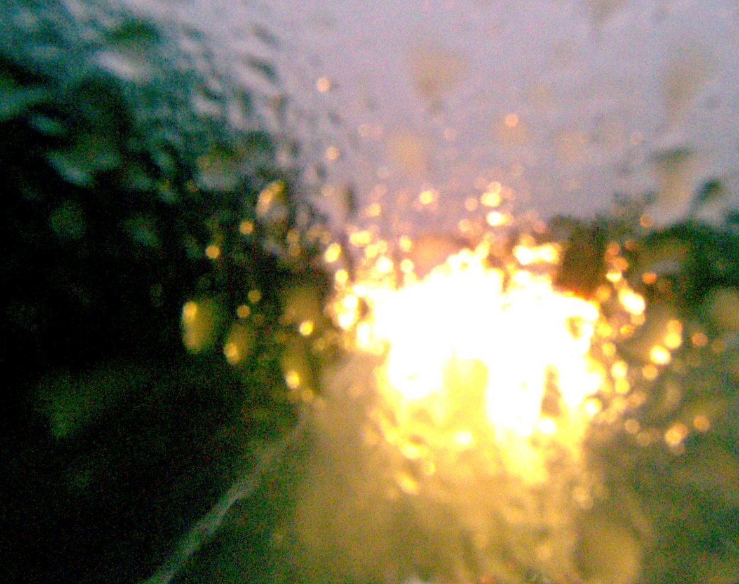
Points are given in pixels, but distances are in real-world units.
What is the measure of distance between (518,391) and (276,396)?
4.05 m

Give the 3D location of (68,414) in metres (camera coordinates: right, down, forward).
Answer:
(-4.88, 1.99, 9.98)

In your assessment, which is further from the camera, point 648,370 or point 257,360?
point 257,360

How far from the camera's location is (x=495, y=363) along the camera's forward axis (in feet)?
40.7

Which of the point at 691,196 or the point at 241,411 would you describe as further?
the point at 691,196

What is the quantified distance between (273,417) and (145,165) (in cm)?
1002

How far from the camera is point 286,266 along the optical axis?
35.4m

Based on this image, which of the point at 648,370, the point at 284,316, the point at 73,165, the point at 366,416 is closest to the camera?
the point at 366,416

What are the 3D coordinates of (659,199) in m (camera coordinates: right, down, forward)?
(27.42, -8.75, 52.21)

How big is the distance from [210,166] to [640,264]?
1554 inches

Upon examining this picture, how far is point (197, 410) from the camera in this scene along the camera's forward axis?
30.3 ft

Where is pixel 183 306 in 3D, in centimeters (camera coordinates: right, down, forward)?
(-472, 37, 1539)

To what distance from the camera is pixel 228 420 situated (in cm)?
815

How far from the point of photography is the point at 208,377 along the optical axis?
40.6 ft

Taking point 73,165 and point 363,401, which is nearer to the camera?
point 363,401

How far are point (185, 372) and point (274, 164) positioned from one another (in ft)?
39.0

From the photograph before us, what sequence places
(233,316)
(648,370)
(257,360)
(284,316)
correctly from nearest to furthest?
(648,370)
(257,360)
(233,316)
(284,316)

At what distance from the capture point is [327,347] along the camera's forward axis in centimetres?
1686

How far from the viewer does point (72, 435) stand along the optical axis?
8.18m

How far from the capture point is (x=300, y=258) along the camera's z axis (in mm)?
40175

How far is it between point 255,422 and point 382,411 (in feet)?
5.44

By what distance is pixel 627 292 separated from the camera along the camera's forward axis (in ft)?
147

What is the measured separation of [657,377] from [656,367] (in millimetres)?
1143
